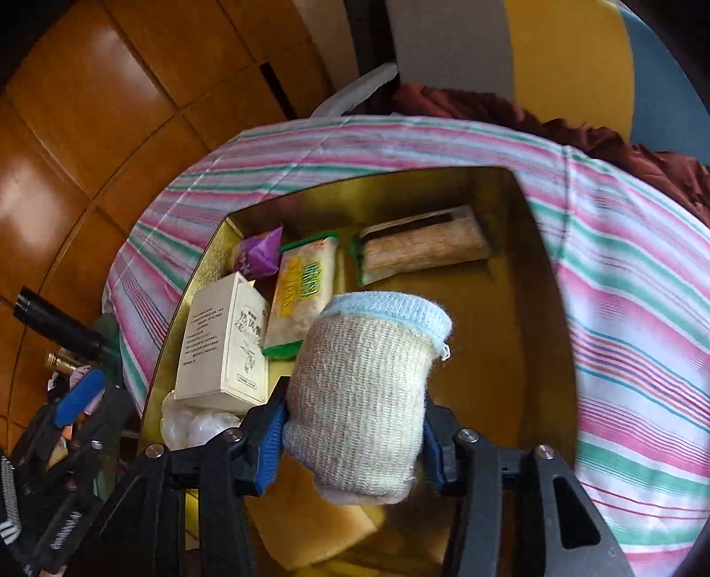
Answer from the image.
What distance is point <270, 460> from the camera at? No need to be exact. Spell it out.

Seventy-four millimetres.

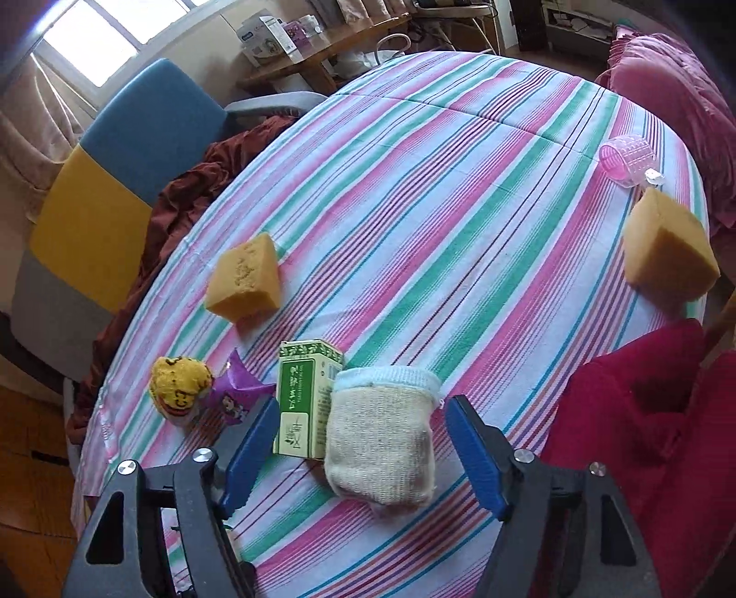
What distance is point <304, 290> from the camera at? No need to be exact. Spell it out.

Two hundred twenty-four millimetres.

